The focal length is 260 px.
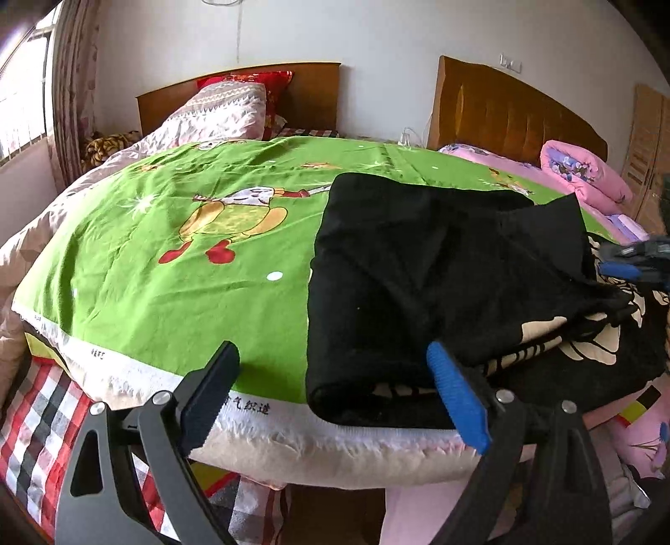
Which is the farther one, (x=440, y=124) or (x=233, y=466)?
(x=440, y=124)

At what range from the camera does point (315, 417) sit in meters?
0.094

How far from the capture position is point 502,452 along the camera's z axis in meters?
0.042

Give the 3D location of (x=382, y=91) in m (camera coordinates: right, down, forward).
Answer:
(0.293, -1.093, 1.242)

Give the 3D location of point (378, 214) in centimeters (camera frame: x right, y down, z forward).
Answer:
(2.8, -3.7, 15.8)

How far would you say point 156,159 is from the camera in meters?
0.343

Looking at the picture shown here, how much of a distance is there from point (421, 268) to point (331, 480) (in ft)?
0.367

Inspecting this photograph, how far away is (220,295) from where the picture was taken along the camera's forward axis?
5.67 inches

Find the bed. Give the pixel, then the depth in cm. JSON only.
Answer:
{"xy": [137, 294], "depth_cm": 14.1}

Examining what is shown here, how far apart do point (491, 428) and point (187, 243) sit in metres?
0.219

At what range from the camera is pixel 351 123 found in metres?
1.380

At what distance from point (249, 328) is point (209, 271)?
59 mm

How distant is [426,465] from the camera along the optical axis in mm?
79

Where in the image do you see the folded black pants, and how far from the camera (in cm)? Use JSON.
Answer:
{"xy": [419, 268], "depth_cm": 13.1}

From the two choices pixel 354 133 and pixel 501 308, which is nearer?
pixel 501 308

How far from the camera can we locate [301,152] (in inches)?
14.32

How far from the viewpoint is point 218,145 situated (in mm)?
367

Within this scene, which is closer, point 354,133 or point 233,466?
point 233,466

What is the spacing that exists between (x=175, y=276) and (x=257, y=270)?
6.1 cm
